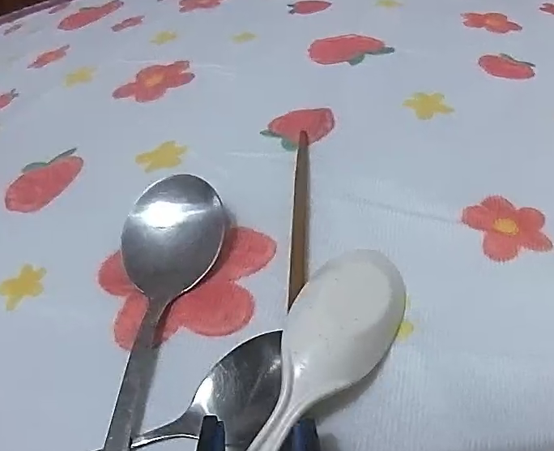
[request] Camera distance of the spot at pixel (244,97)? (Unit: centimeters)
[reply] 27.7 cm
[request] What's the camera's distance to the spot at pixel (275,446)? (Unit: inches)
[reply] 4.6 in
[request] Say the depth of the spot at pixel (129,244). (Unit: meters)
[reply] 0.180 m
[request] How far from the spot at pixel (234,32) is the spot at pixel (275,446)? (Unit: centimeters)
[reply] 31.7 cm
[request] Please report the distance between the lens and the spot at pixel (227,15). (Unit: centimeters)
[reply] 39.5 cm
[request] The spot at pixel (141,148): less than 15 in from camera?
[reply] yep
